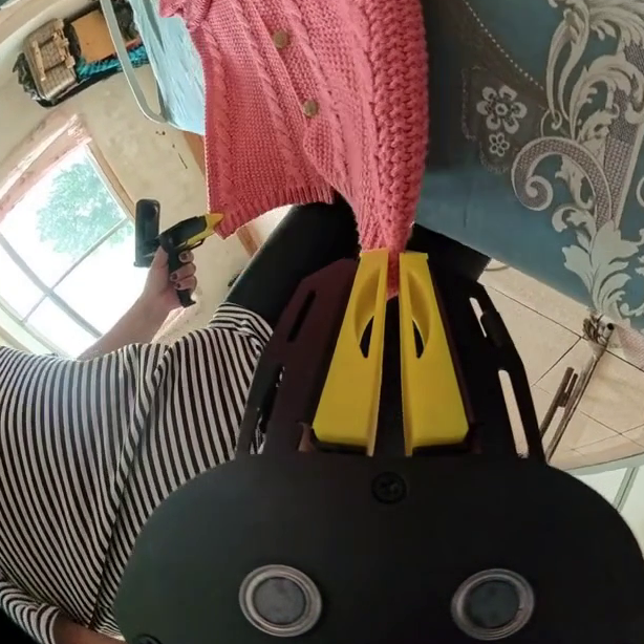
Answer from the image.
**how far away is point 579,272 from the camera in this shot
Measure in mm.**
175 mm

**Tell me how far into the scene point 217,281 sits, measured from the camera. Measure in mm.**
4042 mm

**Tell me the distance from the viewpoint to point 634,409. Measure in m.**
0.716 m

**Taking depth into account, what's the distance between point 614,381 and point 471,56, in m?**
1.234 m

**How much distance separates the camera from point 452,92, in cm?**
15.8 cm

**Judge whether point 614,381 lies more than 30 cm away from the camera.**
Yes

